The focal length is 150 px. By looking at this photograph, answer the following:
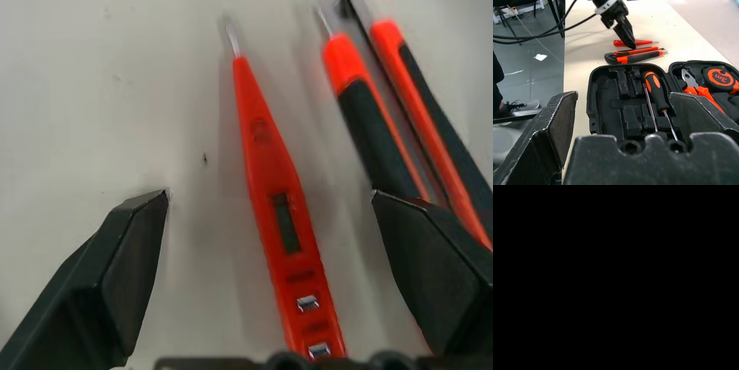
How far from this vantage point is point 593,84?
262mm

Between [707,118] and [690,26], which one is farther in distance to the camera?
[690,26]

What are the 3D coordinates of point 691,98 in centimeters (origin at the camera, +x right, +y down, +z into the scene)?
(3.9, 0.4, 7.9)

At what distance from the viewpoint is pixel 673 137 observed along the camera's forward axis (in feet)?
0.70

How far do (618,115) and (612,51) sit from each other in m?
0.18

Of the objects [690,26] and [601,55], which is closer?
[601,55]

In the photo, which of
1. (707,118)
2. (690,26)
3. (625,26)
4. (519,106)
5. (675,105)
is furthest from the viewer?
(519,106)

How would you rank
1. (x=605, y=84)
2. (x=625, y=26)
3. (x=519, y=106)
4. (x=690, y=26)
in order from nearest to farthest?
1. (x=605, y=84)
2. (x=625, y=26)
3. (x=690, y=26)
4. (x=519, y=106)

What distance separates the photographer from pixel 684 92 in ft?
0.85

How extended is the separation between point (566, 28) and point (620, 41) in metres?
0.16

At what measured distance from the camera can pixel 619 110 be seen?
0.817ft

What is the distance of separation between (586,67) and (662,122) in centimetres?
19.1

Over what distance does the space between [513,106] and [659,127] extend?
1.09 meters

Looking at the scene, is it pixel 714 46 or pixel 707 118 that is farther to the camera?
pixel 714 46

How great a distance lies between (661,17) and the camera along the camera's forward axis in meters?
0.48

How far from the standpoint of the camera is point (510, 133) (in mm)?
372

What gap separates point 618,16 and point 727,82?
0.25m

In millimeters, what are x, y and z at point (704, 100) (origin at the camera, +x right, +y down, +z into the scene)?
(44, 4, 75)

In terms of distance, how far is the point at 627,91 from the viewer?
261 mm

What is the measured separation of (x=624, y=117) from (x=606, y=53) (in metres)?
0.17

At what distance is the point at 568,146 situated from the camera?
0.08 metres

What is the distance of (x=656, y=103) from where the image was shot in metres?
0.25

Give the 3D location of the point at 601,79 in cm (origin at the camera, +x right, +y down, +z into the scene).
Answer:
(-2.4, -2.2, 28.6)
